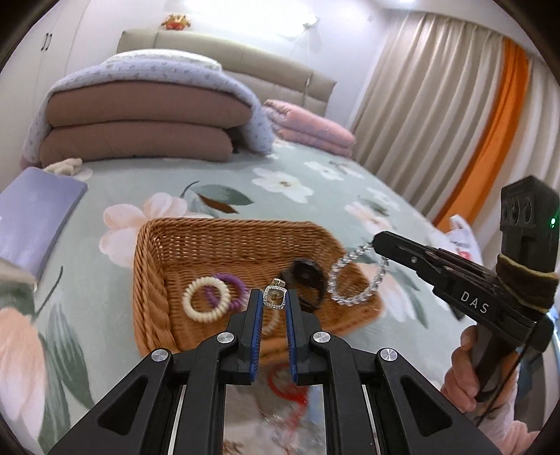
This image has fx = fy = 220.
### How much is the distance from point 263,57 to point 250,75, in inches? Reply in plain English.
The distance separating point 263,57 and point 250,75 is roughly 7.5 inches.

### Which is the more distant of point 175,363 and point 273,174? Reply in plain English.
Of point 175,363 and point 273,174, the more remote from the camera is point 273,174.

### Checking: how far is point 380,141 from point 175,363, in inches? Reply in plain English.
The straight-line distance between point 380,141 and point 175,363 is 84.9 inches.

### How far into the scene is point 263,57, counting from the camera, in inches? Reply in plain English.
The depth at point 263,57 is 47.1 inches.

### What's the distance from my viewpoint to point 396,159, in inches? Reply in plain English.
Point 396,159 appears at a camera distance of 63.3 inches.

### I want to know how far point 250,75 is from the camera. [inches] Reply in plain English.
The estimated depth of point 250,75 from the camera is 50.0 inches.

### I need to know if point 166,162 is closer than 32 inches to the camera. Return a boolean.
True

